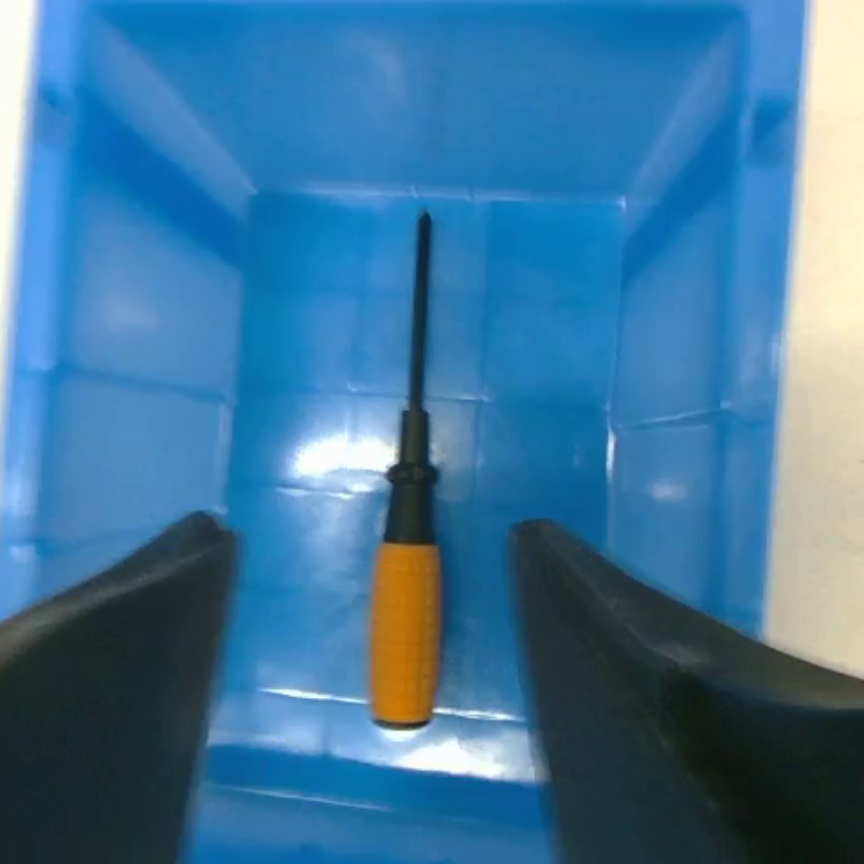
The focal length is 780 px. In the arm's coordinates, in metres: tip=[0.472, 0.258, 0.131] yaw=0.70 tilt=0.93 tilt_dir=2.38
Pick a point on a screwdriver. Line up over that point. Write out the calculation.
Screwdriver: at (404, 602)
Where the gripper would land: (419, 504)
Error right in the picture ≈ -0.004 m
Error up in the picture ≈ -0.029 m
Picture right, in the arm's axes = (cos(yaw), sin(yaw)) = (cos(0.70), sin(0.70)) = (0.765, 0.644)
Picture up, in the arm's axes = (-sin(yaw), cos(yaw)) = (-0.644, 0.765)
Move = error right × picture right + error up × picture up = -0.004 × (0.765, 0.644) + (-0.029) × (-0.644, 0.765) = (0.016, -0.025) m
New position = tip + move = (0.472, 0.258) + (0.016, -0.025) = (0.488, 0.233) m
Length of the move = √(0.016² + (-0.025)²) = 0.030 m
Lined up before the move (within 0.02 m)? 0.030 ≥ 0.02, so no
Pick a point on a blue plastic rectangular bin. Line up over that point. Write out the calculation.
Blue plastic rectangular bin: at (254, 130)
Where the gripper would land: (419, 504)
Error right in the picture ≈ -0.042 m
Error up in the picture ≈ 0.106 m
Picture right, in the arm's axes = (cos(yaw), sin(yaw)) = (cos(0.70), sin(0.70)) = (0.765, 0.644)
Picture up, in the arm's axes = (-sin(yaw), cos(yaw)) = (-0.644, 0.765)
Move = error right × picture right + error up × picture up = -0.042 × (0.765, 0.644) + 0.106 × (-0.644, 0.765) = (-0.100, 0.054) m
New position = tip + move = (0.472, 0.258) + (-0.100, 0.054) = (0.372, 0.312) m
Length of the move = √((-0.100)² + 0.054²) = 0.114 m
Lined up before the move (within 0.02 m)? 0.114 ≥ 0.02, so no
